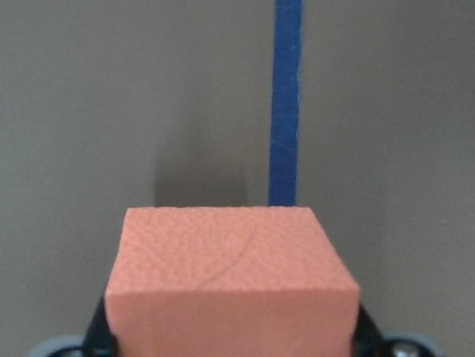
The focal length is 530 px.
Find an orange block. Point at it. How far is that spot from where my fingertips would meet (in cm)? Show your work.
Where the fingertips would meet: pixel (222, 301), depth ≈ 16.0 cm
Orange block: pixel (228, 295), depth ≈ 11.8 cm
Ahead = object depth − fingertip depth = 11.8 − 16.0 = -4.2 cm
Right of the fingertips ≈ -0.2 cm
Down from the fingertips ≈ -1.6 cm
Total distance = √(ahead² + right² + down²) = √((-4.2)² + (-0.2)² + (-1.6)²) = 4.5 cm
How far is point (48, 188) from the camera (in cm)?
19.4
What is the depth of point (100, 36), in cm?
18.9
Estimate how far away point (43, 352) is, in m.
0.199
